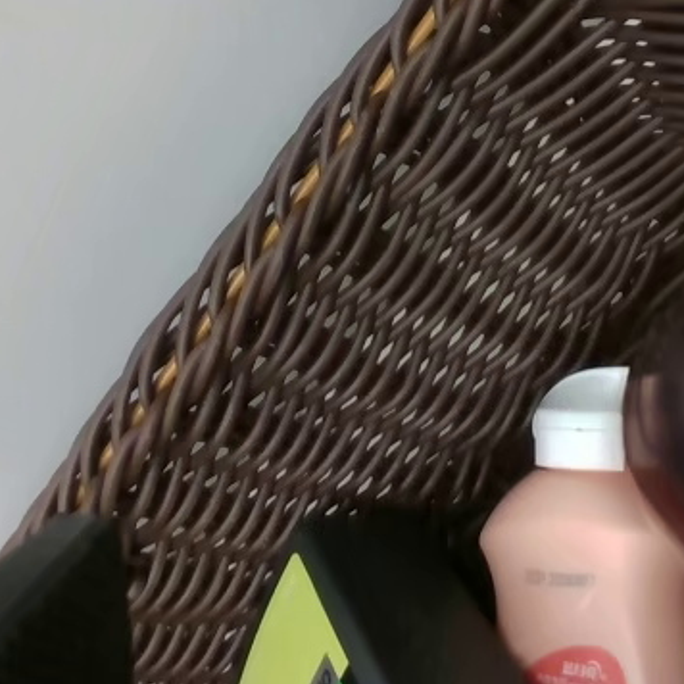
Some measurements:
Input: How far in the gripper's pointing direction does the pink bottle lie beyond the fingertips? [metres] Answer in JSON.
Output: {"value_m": 0.077}
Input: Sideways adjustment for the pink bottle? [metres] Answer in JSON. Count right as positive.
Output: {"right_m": 0.022}
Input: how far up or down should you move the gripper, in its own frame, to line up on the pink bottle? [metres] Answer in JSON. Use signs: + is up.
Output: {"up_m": -0.070}
